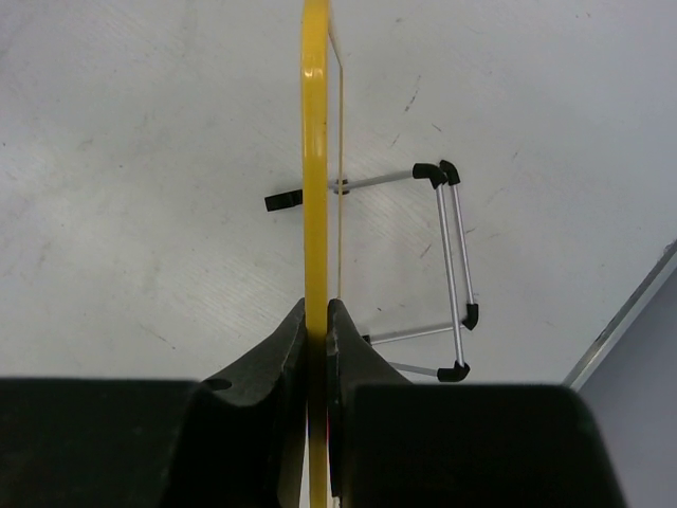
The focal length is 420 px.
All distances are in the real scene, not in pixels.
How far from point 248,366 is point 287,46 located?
345 millimetres

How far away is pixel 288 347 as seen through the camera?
0.096 meters

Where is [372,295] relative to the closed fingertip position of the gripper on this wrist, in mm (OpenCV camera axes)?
(38, 17, 243)

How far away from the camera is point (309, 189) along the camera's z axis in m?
0.108

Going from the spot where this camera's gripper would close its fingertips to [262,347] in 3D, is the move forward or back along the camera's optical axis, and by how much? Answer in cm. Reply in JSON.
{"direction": "back", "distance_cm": 5.3}

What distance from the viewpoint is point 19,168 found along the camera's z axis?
0.374m

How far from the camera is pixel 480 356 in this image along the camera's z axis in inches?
15.83

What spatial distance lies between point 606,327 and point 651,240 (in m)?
0.091

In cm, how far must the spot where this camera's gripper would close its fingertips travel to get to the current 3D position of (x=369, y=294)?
24.6

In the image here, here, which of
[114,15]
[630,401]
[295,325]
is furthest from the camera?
[630,401]

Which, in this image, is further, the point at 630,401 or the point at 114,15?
the point at 630,401

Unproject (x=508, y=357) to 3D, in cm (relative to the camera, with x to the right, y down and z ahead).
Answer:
(16.5, 9.4, 40.2)

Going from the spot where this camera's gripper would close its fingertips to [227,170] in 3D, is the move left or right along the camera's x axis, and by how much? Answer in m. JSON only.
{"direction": "left", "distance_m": 0.094}

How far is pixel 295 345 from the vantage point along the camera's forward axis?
0.322 feet

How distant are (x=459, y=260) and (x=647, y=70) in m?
0.234

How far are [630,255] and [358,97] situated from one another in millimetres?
295

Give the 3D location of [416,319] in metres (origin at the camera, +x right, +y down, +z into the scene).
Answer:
(0.074, 0.056, 0.396)

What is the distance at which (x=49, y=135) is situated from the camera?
0.370m

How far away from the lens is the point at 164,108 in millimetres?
366

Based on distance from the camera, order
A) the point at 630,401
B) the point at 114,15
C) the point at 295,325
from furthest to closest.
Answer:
the point at 630,401
the point at 114,15
the point at 295,325

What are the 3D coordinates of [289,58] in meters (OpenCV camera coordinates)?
(-0.043, -0.176, 0.360)

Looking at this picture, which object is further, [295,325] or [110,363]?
[110,363]

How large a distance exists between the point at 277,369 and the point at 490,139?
0.349 metres

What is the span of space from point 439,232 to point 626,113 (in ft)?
0.646

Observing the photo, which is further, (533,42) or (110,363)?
(110,363)

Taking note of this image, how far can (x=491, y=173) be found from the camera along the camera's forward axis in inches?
14.78

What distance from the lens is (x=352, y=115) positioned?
0.368 meters
